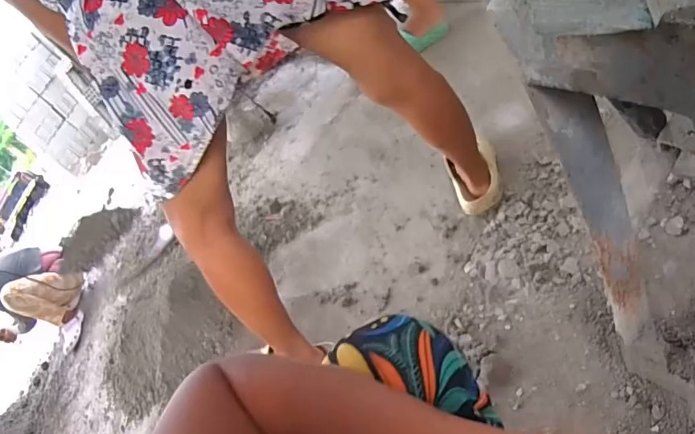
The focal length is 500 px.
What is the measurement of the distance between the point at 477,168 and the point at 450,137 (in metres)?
0.153

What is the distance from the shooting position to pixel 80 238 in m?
1.276

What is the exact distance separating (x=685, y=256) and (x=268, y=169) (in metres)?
1.261

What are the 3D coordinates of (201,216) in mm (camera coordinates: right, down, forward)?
(-210, -8, 694)

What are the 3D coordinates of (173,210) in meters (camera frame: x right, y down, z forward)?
(-0.249, -0.019, 0.682)

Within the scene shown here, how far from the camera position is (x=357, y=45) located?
59.9 cm

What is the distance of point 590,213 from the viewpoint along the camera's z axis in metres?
0.377

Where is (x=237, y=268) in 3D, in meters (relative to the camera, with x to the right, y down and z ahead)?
(-0.168, 0.072, 0.743)

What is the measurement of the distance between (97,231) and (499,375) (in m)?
1.097

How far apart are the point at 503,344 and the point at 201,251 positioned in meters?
0.500

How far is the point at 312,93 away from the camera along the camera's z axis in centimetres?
180.6

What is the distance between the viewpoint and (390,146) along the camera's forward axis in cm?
127.3

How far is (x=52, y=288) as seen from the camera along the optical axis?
6.432ft

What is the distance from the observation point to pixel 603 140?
14.14 inches

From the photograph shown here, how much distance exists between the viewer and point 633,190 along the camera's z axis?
0.497 m

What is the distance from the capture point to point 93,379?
1666 mm
